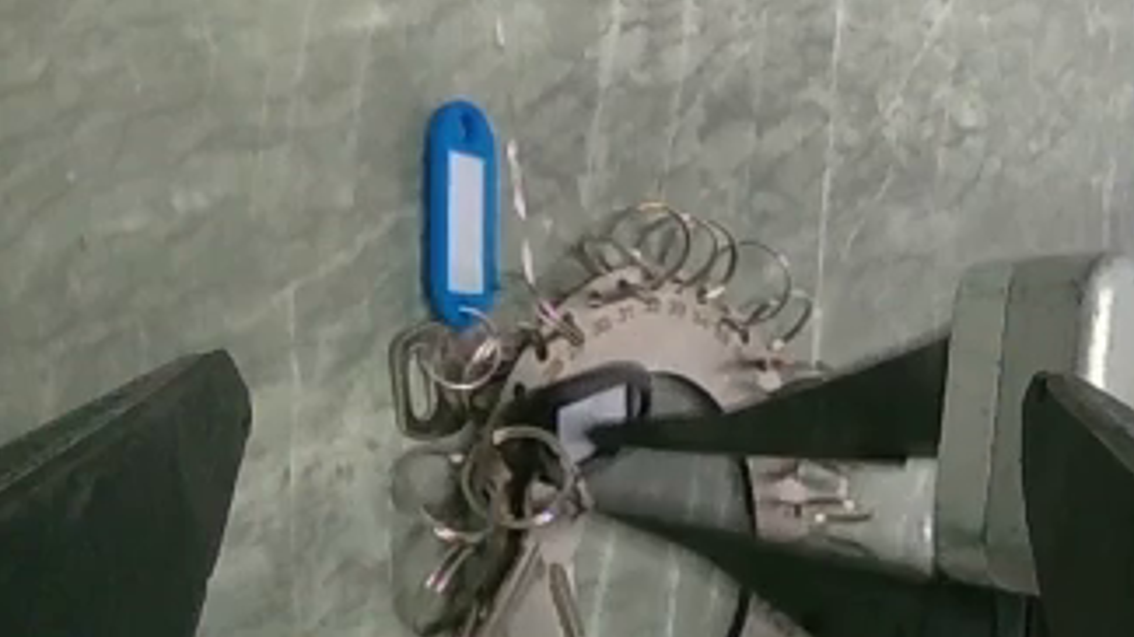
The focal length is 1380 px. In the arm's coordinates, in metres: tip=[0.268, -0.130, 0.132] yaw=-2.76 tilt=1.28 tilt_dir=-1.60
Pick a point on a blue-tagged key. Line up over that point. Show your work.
Blue-tagged key: at (460, 141)
Spot straight below the gripper: (50, 420)
Offset right in the image ≈ 0.081 m
Offset up in the image ≈ 0.063 m
Image right, in the arm's axes = (cos(yaw), sin(yaw)) = (cos(-2.76), sin(-2.76)) = (-0.928, -0.372)
Image up, in the arm's axes = (-sin(yaw), cos(yaw)) = (0.372, -0.928)
Move = offset right × image right + offset up × image up = 0.081 × (-0.928, -0.372) + 0.063 × (0.372, -0.928) = (-0.052, -0.089) m
Goal = tip + move = (0.268, -0.130) + (-0.052, -0.089) = (0.216, -0.219) m
Length of the move = √((-0.052)² + (-0.089)²) = 0.103 m
Lined up before the move (within 0.02 m)? 0.103 ≥ 0.02, so no
